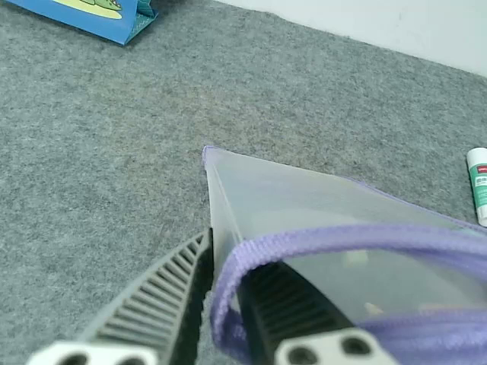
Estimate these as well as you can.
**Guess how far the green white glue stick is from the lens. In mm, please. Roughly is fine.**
about 342 millimeters

